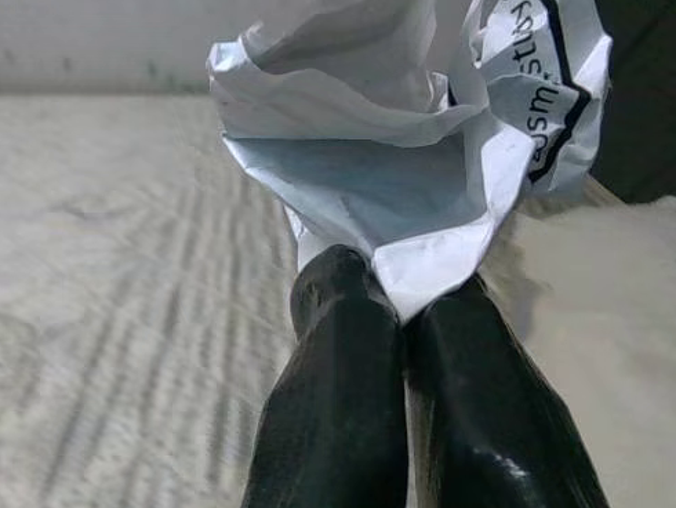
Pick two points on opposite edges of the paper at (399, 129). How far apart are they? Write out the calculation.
Actual size ~ 6.7 cm
Opposite edges: (282, 200), (595, 11)
Size in pixels = sqrt((595 - 282)**2 + (200 - 11)**2) = 366 px
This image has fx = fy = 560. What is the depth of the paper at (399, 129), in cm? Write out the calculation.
Distance from the camera = focal length * actual size / size in pixels = 560 * 6.7 / 366 = 10.3 cm
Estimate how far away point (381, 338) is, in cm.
6.5
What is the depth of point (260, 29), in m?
0.093
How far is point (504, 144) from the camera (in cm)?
9.8
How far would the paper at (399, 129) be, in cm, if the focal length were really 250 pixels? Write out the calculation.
Distance from the camera = focal length * actual size / size in pixels = 250 * 6.7 / 366 = 4.6 cm
